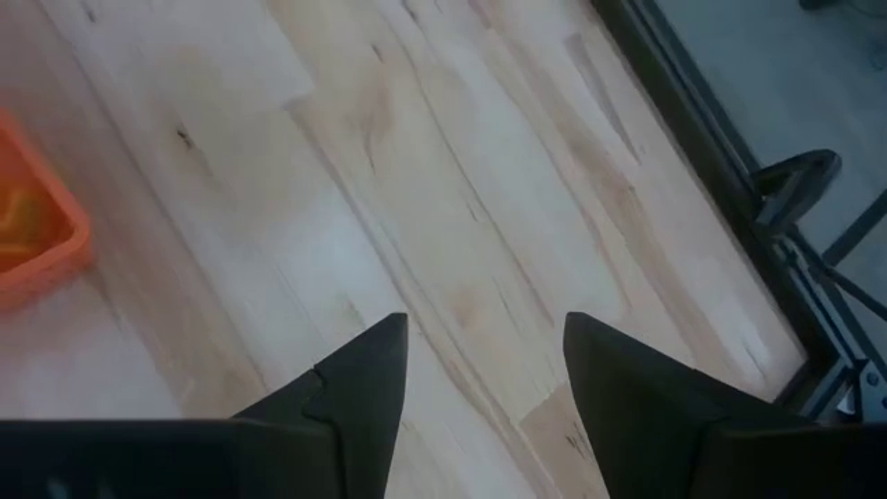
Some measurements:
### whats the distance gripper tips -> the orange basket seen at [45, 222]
6.3 inches

